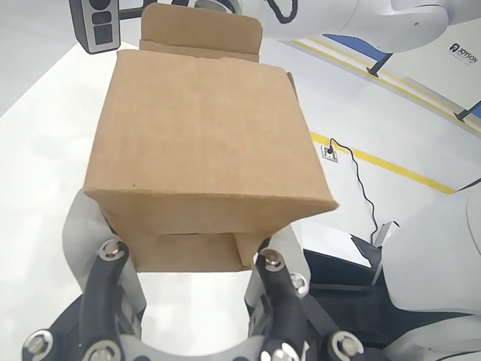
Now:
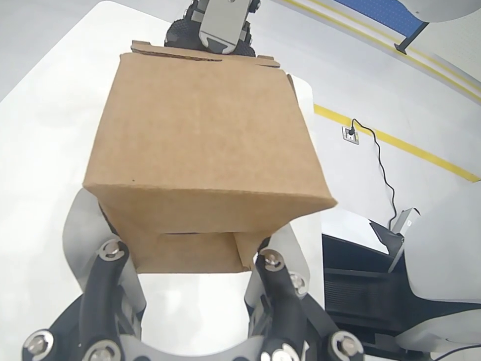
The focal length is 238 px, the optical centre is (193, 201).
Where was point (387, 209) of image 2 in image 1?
[368, 223]
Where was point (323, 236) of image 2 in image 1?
[305, 251]
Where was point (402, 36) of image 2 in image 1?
[374, 60]
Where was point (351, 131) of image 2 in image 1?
[330, 150]
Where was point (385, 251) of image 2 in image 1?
[368, 264]
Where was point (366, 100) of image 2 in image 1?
[342, 120]
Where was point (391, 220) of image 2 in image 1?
[372, 234]
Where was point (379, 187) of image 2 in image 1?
[359, 202]
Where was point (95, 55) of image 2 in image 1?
[83, 84]
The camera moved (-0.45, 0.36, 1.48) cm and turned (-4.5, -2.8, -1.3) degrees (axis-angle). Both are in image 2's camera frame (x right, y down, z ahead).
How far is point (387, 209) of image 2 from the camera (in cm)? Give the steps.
Match in image 1: (368, 223)
Lens distortion: too large to triangulate
Depth by eye ≈ 134.4 cm
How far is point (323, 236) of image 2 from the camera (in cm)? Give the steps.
Match in image 1: (305, 251)
Lens distortion: small
Without the rotation = (305, 251) rotated by (4.5, 2.8, 1.3) degrees = (317, 235)
Disparity in x = 317 - 323 = -6 px, too small to triangulate
Depth by eye ≈ 71.9 cm
